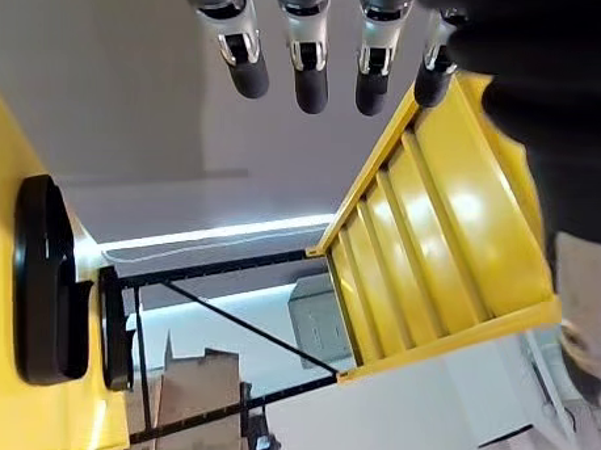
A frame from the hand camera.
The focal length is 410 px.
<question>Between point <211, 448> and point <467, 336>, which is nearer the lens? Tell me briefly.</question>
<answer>Looking at point <467, 336> and point <211, 448>, the camera sits closer to point <467, 336>.</answer>
